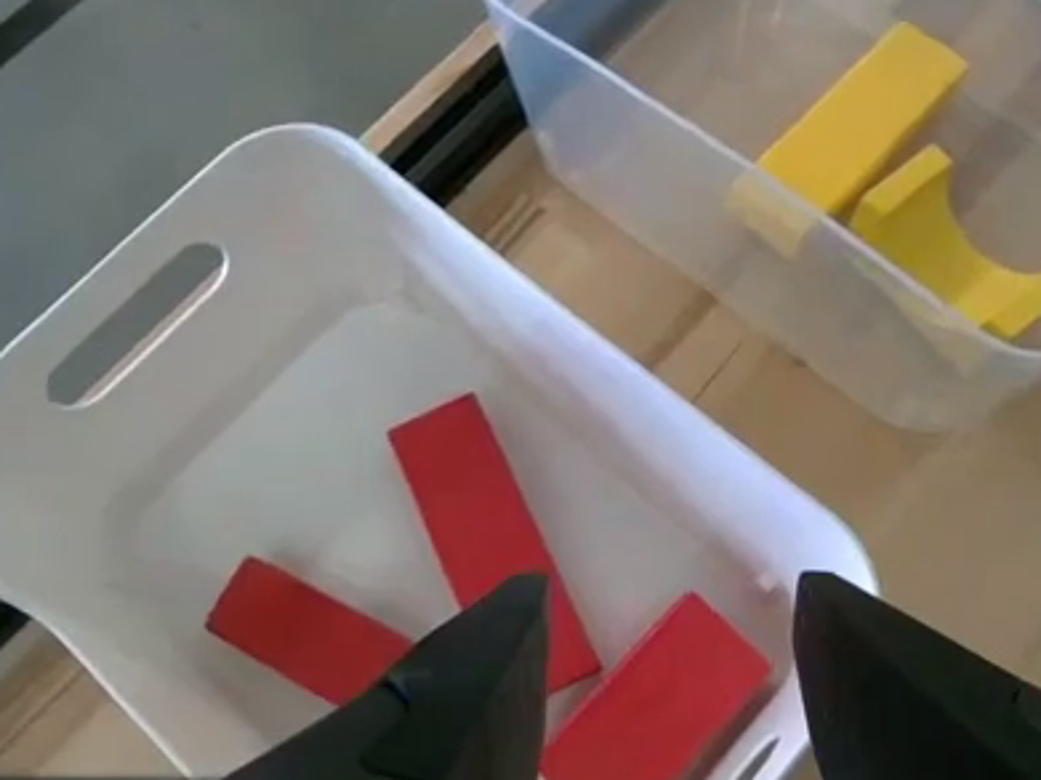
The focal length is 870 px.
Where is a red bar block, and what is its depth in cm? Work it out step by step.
Position in the image: (669, 698)
Edge pixels: (608, 678), (695, 757)
Span in the image = √((695 − 608)² + (757 − 678)²) = 118 px
True span ≈ 2.9 cm
Depth = focal length × true span / span in the image = 870 × 2.9 / 118 = 21.4 cm
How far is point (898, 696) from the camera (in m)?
0.077
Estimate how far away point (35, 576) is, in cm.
21.7
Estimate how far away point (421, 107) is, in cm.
29.8
